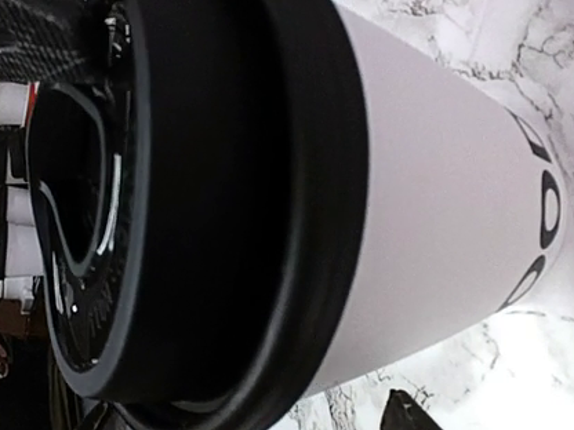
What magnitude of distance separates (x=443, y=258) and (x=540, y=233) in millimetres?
49

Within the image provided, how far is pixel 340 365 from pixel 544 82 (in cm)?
11.5

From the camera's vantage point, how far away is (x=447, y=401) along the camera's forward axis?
15.3 cm

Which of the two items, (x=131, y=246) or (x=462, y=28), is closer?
(x=131, y=246)

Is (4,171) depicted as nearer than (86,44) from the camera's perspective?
No

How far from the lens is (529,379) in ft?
0.43

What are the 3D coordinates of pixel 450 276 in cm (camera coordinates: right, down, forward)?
(2.8, 1.1, 7.7)

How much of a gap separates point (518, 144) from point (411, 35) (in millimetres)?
89

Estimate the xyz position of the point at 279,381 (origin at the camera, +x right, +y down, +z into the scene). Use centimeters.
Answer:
(-0.1, 2.0, 5.4)

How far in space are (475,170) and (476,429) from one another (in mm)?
106

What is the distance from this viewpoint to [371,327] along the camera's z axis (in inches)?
2.52

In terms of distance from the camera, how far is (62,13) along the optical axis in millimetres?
57

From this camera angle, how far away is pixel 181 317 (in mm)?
52

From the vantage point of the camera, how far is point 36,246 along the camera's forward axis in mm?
619

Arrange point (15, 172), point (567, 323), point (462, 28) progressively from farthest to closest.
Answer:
1. point (15, 172)
2. point (462, 28)
3. point (567, 323)

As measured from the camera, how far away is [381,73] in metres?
0.07

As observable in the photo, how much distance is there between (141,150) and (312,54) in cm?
2.2

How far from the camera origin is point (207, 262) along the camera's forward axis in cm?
5.2

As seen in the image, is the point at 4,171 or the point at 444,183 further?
the point at 4,171

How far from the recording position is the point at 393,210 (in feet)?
0.20

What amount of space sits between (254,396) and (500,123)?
0.258 ft

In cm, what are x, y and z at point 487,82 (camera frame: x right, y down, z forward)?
(6.8, -4.3, 14.6)

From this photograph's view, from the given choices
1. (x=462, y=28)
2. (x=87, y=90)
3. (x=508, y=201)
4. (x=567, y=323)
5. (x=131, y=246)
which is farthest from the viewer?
(x=462, y=28)
